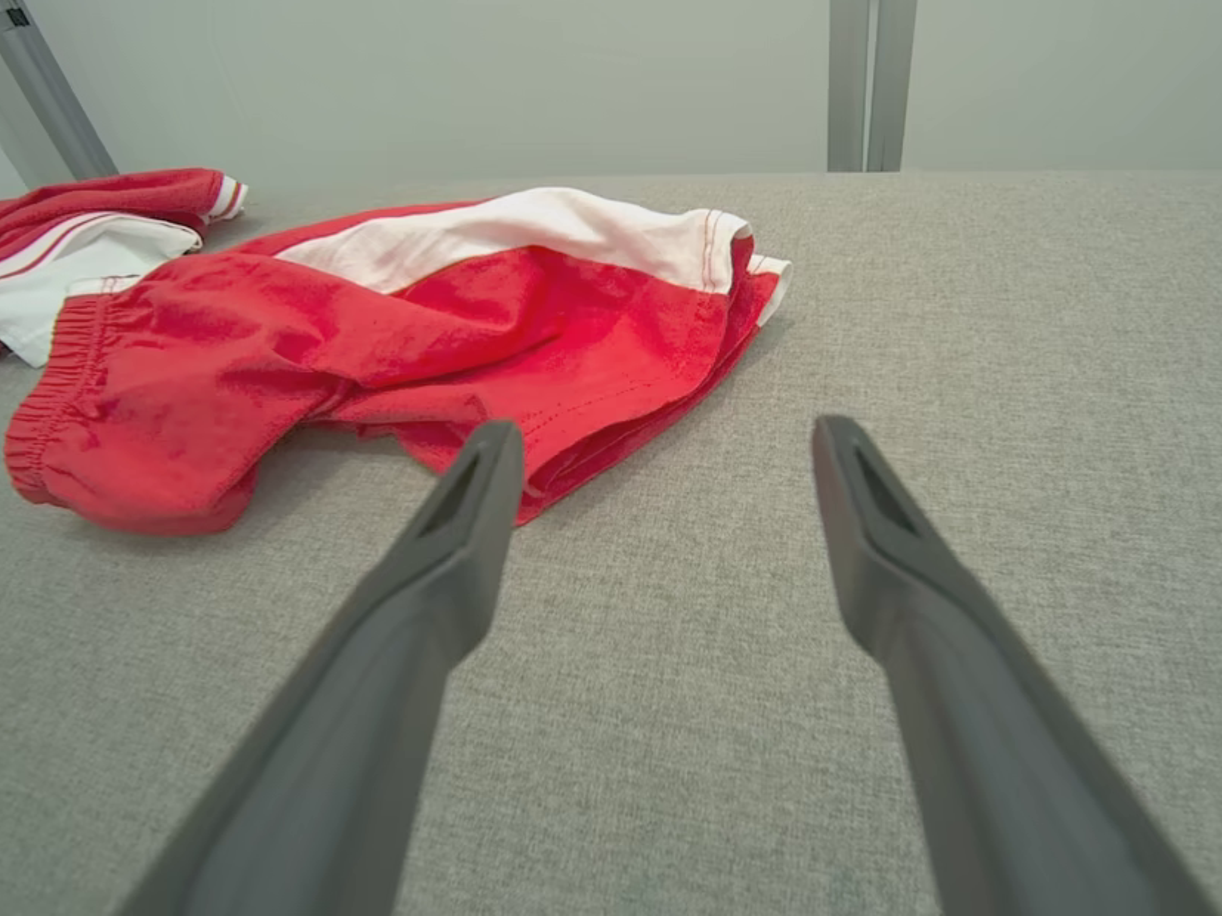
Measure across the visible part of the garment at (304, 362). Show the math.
Actual size: about 27.4 cm
Endpoints: (44, 372), (744, 347)
Size in the image = sqrt((744 - 44)^2 + (372 - 347)^2) = 700 px
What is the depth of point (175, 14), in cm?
84.3
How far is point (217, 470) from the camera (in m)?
0.256
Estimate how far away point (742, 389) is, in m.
0.290
